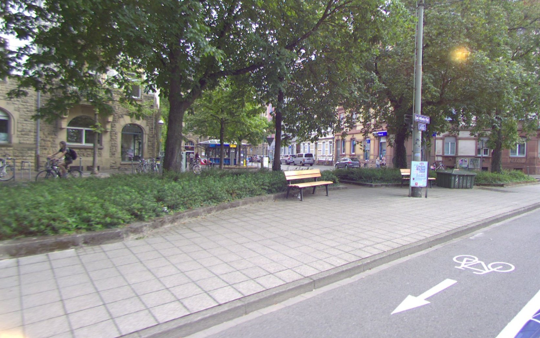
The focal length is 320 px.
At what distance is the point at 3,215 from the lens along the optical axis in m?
4.54

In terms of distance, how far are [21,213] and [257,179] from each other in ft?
19.9

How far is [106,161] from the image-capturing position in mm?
23603

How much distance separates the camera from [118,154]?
28.6 metres

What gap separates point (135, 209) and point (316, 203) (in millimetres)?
4924

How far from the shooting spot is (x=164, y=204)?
6.46 metres

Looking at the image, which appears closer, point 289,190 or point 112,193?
point 112,193

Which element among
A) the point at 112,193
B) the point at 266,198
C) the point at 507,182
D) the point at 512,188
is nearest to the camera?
the point at 112,193

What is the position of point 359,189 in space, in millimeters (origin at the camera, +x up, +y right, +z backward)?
(-748, 3522, -12603)

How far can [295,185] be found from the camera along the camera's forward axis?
9.63 metres

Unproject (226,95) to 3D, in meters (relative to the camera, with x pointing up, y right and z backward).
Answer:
(3.51, -2.15, -16.00)

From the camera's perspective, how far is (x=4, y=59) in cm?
761

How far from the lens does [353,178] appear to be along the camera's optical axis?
1615cm

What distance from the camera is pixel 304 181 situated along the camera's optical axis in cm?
1151

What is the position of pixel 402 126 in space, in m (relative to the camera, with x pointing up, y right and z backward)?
(2.23, 7.26, -17.42)

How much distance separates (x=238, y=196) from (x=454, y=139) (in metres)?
33.7

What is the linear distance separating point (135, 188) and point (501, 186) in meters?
17.4

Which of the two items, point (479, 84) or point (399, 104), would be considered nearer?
point (479, 84)

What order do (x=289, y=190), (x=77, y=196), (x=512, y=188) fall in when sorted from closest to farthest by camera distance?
(x=77, y=196), (x=289, y=190), (x=512, y=188)

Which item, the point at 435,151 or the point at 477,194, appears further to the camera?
the point at 435,151

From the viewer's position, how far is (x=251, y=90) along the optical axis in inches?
738

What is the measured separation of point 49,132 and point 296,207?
65.0 ft

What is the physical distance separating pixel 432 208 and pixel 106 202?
8.04 meters
